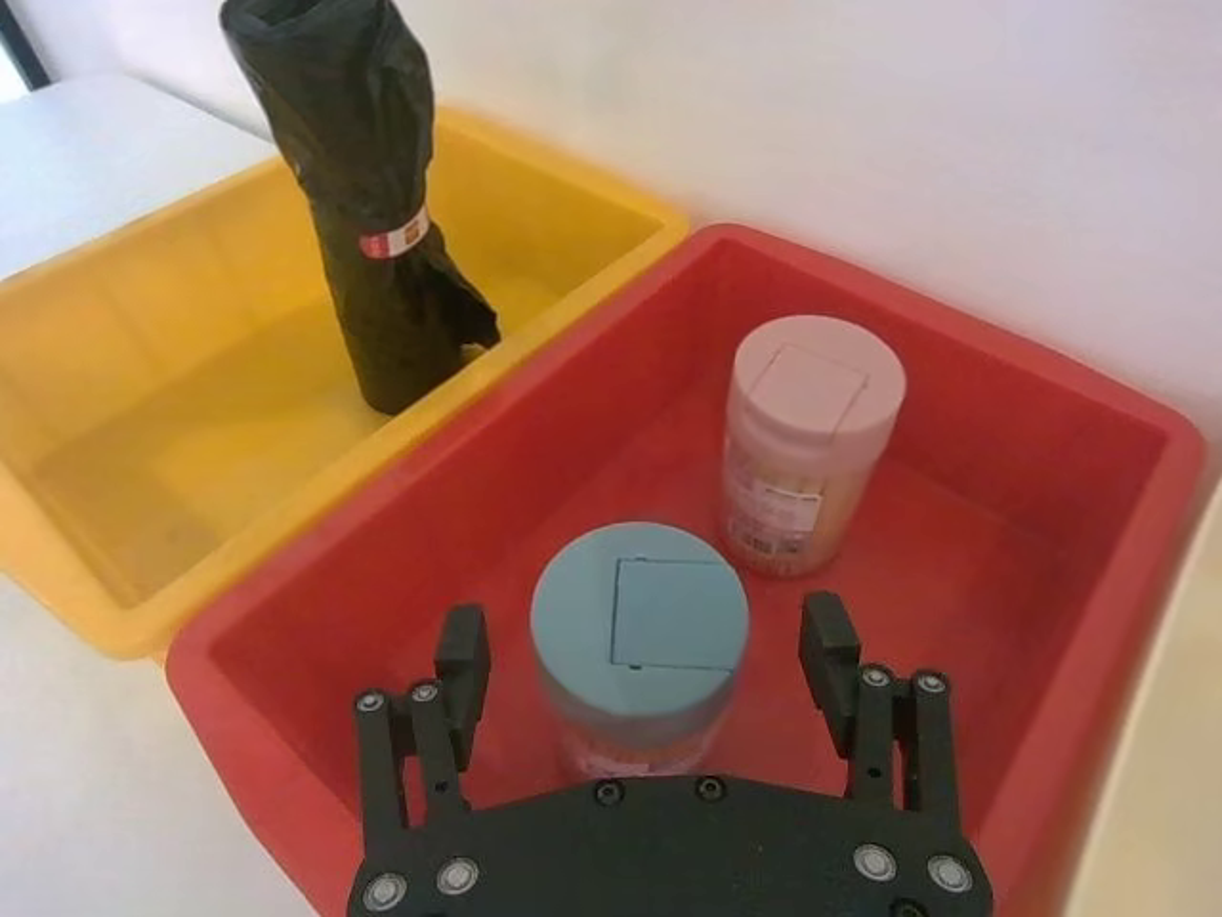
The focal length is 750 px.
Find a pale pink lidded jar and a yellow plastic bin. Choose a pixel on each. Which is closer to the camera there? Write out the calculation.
Pale pink lidded jar: pixel (808, 444), depth ≈ 20.9 cm
Yellow plastic bin: pixel (172, 381), depth ≈ 33.4 cm
Depths: 20.9 < 33.4
Closer: pale pink lidded jar
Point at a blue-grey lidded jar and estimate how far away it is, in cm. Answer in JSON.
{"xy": [638, 642], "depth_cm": 16.3}
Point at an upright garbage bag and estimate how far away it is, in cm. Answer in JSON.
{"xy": [361, 218], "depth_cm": 24.3}
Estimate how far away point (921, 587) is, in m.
0.261
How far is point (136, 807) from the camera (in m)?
0.225
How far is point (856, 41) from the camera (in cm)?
23.9
